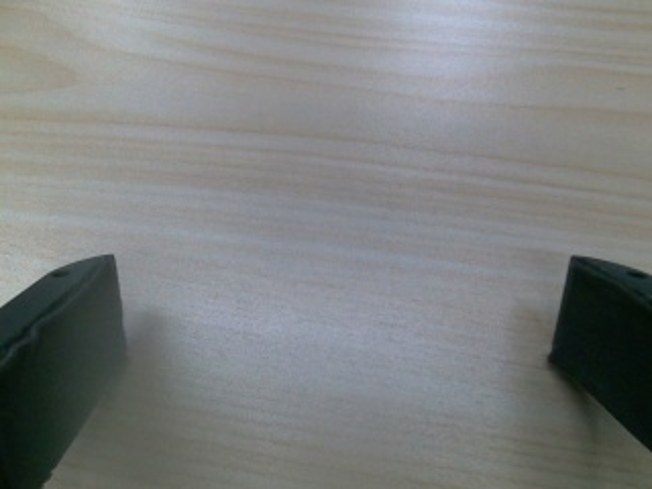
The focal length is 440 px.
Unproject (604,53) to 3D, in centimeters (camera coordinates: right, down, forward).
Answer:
(8.8, -6.0, 14.5)

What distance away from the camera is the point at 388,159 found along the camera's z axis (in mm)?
121

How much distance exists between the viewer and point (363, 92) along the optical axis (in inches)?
5.19

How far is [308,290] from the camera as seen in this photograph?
10.4cm

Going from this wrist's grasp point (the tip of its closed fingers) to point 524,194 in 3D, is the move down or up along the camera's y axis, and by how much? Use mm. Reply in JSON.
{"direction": "up", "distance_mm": 20}

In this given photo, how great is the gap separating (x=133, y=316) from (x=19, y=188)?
49 millimetres

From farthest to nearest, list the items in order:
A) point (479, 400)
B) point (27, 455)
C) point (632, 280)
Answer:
point (479, 400)
point (632, 280)
point (27, 455)

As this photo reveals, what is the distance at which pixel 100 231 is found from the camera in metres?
0.106

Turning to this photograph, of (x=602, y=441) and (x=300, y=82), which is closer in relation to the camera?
(x=602, y=441)

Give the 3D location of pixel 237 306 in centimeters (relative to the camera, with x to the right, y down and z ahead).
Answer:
(-2.0, 1.4, 10.1)

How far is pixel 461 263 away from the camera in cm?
10.9

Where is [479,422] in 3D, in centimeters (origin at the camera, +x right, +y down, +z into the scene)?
(3.2, 3.7, 9.3)

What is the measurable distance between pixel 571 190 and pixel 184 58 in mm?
118

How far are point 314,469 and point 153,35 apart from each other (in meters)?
0.133

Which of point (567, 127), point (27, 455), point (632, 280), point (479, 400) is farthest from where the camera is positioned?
point (567, 127)

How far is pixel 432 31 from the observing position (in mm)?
145

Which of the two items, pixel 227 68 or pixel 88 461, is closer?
pixel 88 461

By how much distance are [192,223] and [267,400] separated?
0.153ft

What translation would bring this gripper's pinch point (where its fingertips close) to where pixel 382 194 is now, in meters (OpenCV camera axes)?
(0.013, -0.019, 0.004)

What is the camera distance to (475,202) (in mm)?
117

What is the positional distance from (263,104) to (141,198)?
0.044 meters

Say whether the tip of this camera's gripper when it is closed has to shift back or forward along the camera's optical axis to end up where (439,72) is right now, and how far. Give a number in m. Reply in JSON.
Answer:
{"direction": "forward", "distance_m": 0.025}

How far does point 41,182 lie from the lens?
0.365 ft

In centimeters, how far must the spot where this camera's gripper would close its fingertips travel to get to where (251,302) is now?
2.3

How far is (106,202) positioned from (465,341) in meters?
0.093

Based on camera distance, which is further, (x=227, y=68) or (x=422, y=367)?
(x=227, y=68)

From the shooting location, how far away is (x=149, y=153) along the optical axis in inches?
4.62
